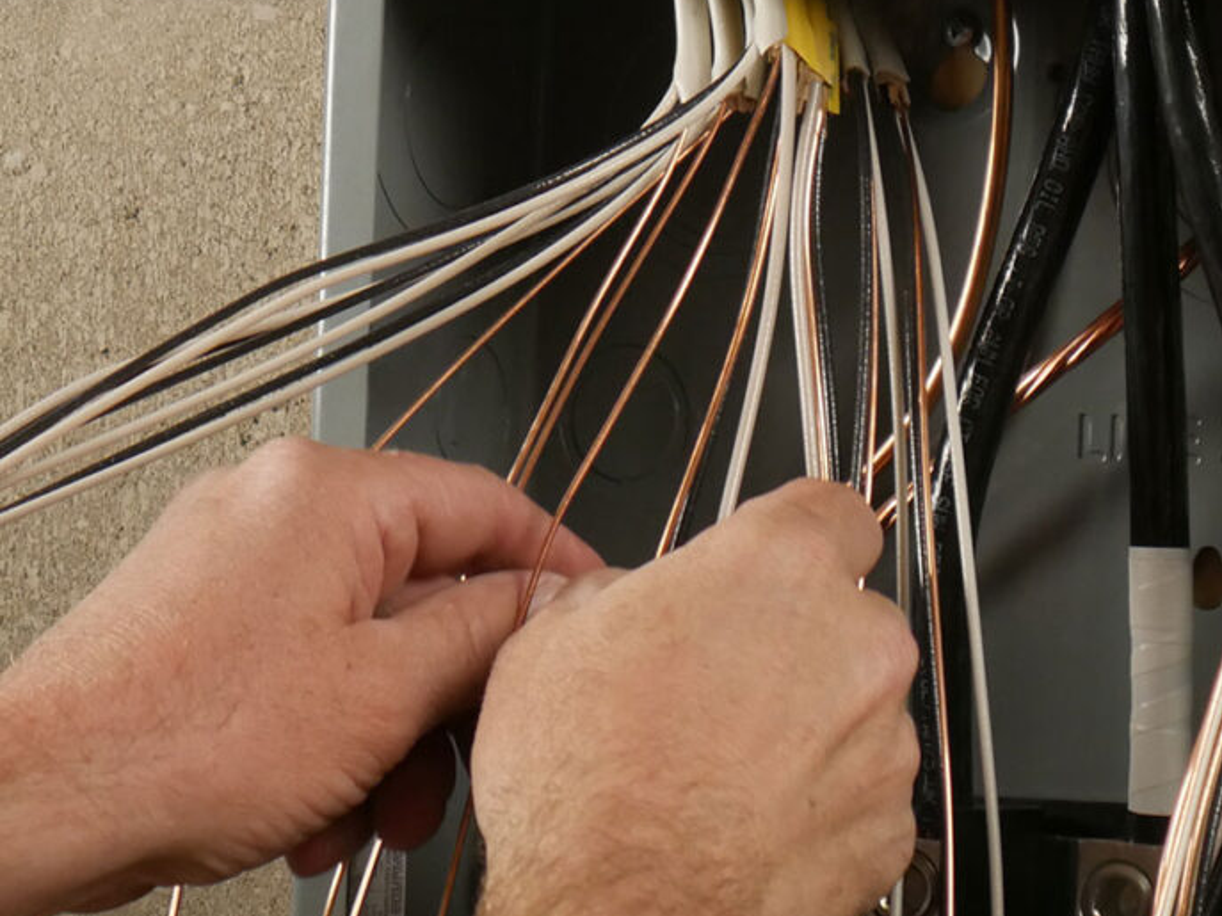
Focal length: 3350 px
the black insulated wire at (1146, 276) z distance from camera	83 centimeters
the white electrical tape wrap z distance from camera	83 centimeters
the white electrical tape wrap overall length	7 centimeters
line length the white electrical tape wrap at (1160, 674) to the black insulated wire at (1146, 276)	10 centimeters
